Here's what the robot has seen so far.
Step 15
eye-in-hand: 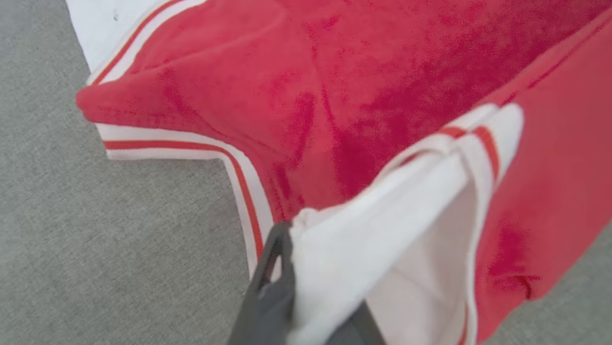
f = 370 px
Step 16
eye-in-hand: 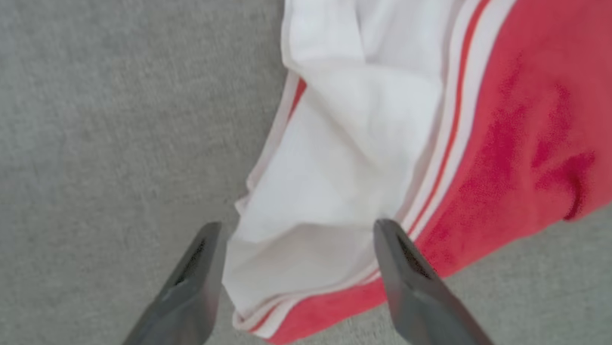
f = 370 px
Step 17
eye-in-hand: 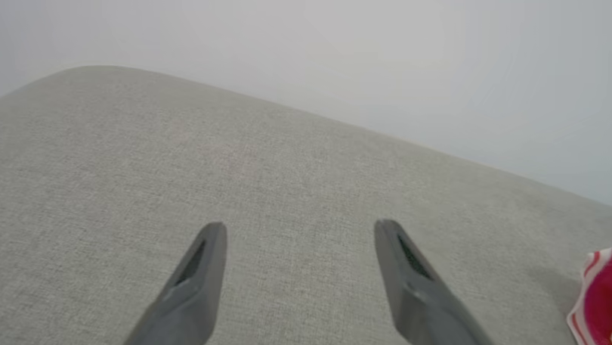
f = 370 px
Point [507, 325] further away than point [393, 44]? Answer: no
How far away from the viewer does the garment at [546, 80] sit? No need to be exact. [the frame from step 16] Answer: roughly 14 centimeters
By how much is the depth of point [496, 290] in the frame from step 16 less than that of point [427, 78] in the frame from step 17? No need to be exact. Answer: 45 centimeters
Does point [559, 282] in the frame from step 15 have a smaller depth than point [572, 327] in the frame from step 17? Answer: yes
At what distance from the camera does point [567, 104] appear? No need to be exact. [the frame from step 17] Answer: roughly 62 centimeters
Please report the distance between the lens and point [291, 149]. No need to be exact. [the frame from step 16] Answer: roughly 14 centimeters
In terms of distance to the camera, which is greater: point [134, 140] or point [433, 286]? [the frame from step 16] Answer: point [134, 140]
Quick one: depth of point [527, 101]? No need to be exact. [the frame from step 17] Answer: roughly 62 centimeters
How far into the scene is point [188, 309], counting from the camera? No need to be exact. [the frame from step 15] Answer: roughly 20 centimeters
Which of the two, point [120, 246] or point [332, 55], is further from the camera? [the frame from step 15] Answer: point [120, 246]
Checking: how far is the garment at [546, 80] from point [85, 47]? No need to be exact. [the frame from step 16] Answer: roughly 18 centimeters
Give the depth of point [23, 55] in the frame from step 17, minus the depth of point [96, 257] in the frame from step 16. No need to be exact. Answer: 49 centimeters
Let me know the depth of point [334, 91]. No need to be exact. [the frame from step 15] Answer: roughly 19 centimeters
